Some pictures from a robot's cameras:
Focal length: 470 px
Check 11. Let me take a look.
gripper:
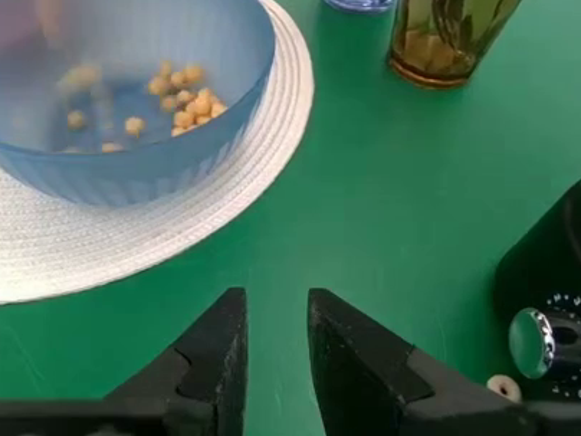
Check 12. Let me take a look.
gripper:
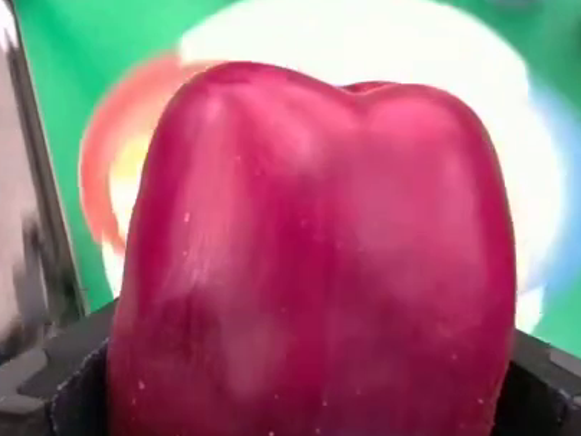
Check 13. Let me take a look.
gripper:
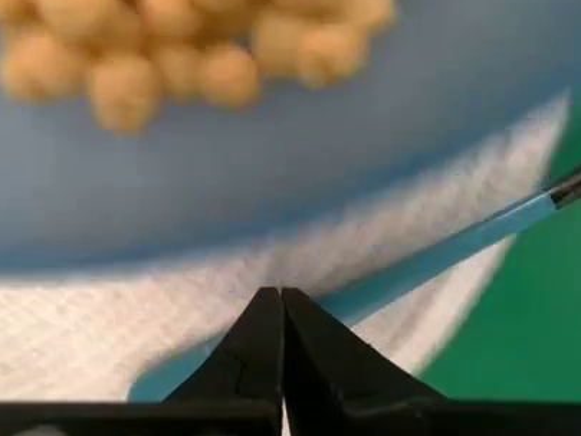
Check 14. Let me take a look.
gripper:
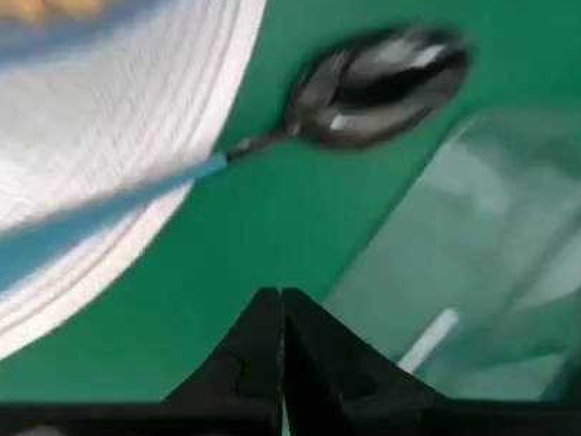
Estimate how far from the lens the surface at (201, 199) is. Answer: 18.0 centimeters.
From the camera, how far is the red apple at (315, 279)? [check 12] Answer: 6.1 centimeters.
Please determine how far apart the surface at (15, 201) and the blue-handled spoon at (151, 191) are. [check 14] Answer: 4.8 centimeters.
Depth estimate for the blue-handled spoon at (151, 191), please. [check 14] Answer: 16.7 centimeters.
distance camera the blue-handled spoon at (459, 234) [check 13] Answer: 11.1 centimeters.
